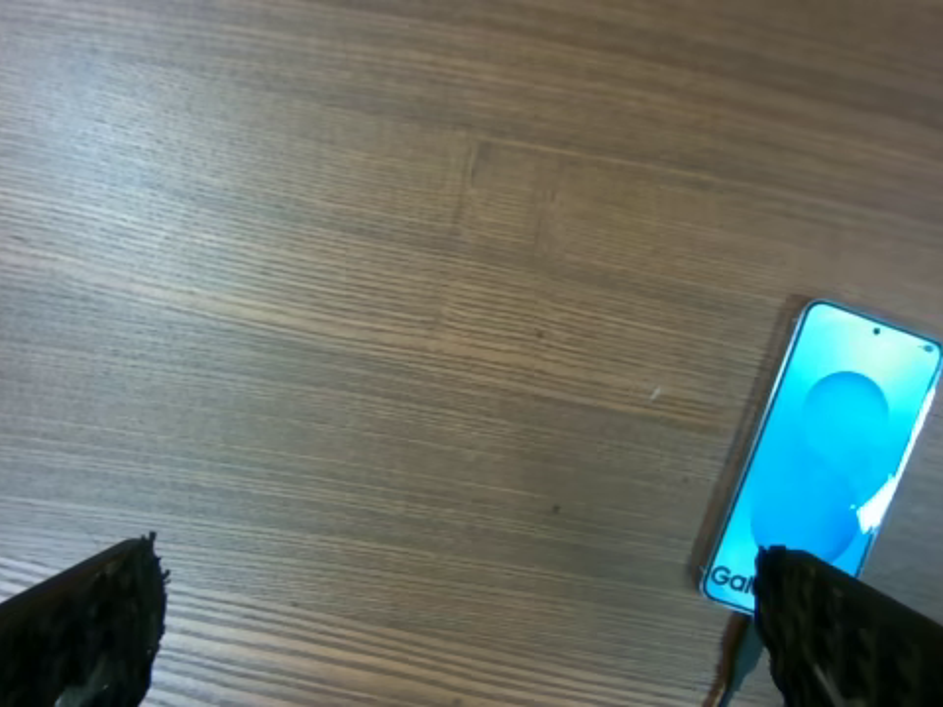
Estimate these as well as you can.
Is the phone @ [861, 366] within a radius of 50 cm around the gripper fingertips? yes
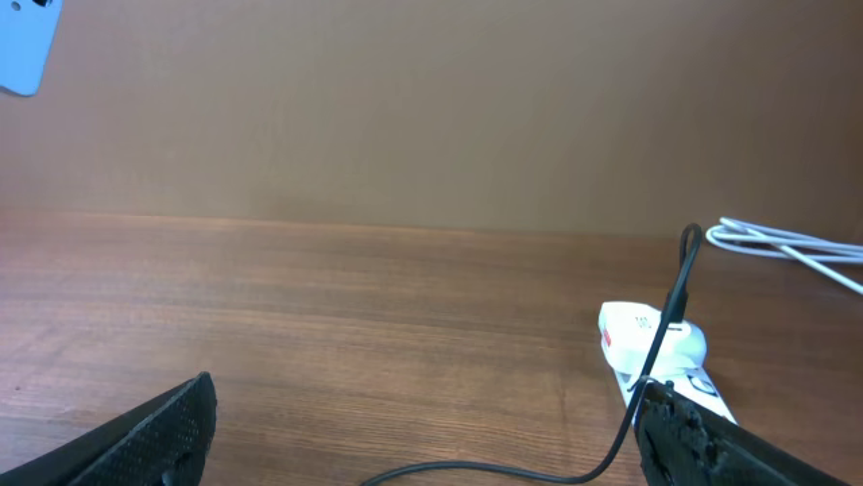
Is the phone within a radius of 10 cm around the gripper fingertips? no
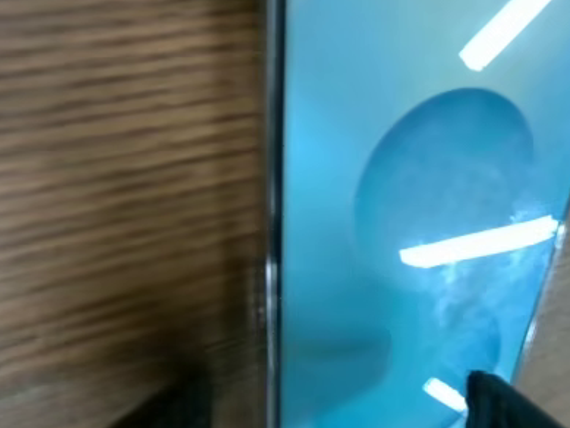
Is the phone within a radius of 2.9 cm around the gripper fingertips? no
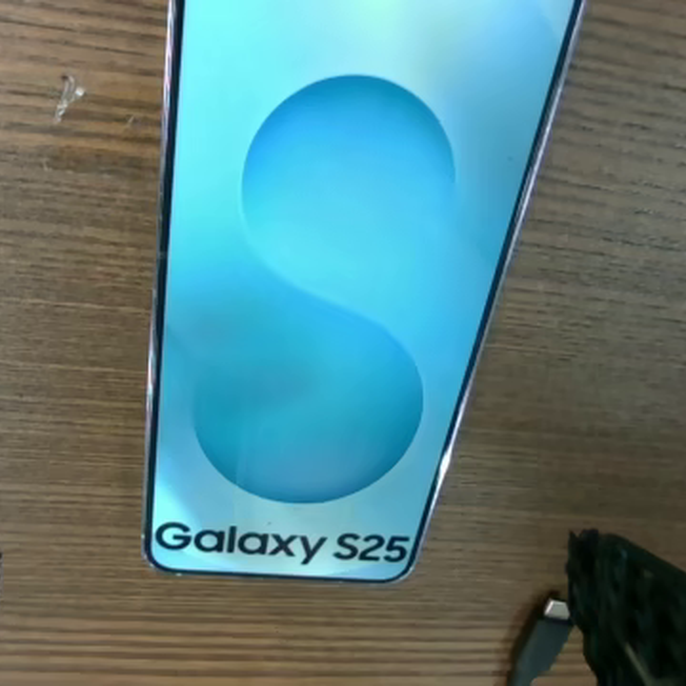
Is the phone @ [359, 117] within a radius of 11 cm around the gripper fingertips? yes
